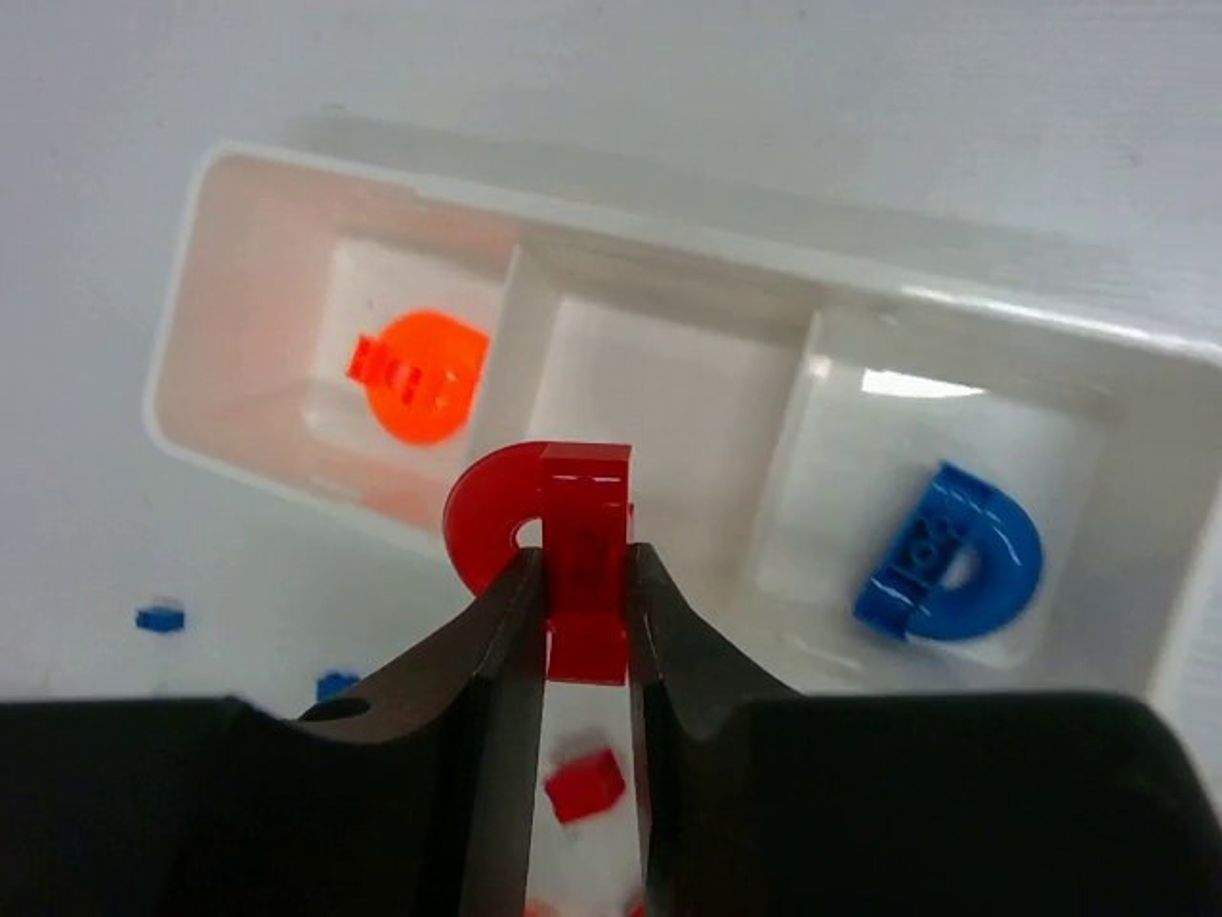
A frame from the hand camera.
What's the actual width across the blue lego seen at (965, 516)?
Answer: Approx. 4 cm.
